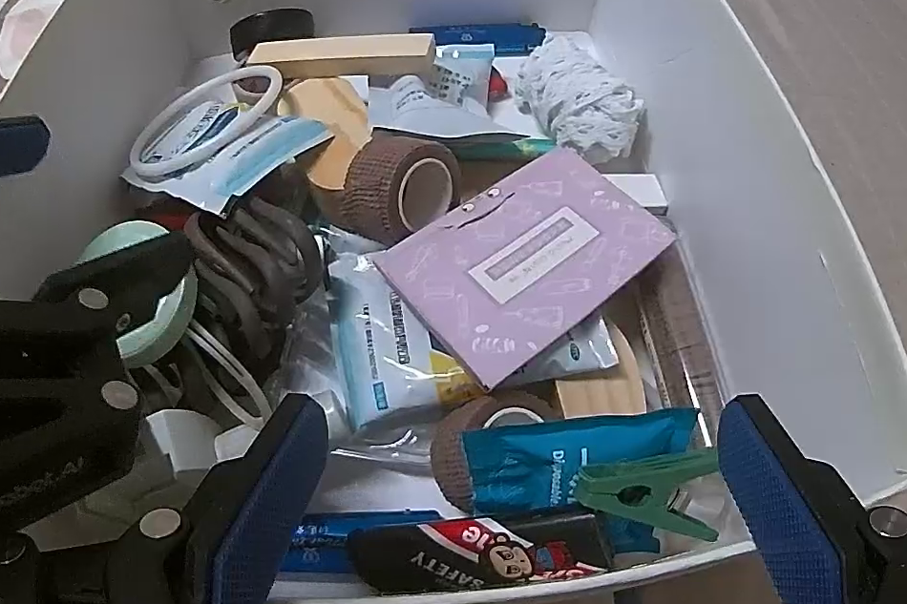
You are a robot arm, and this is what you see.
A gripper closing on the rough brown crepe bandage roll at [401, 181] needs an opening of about 1.7 inches.
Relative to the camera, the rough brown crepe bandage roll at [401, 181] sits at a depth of 8.2 inches.
